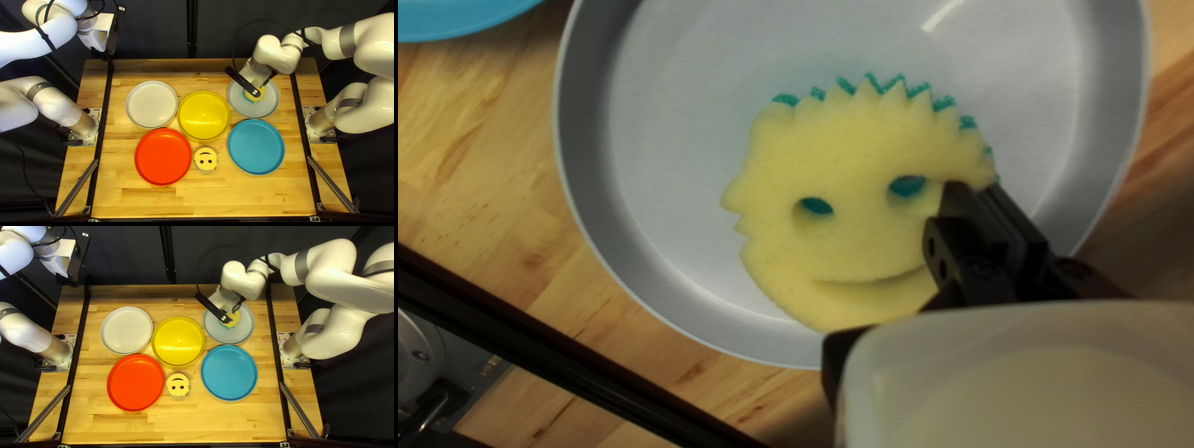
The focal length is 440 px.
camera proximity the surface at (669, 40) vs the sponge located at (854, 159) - The sponge located at (854, 159).
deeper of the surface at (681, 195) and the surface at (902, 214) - The surface at (681, 195).
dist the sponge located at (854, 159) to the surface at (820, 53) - 2.7 inches.
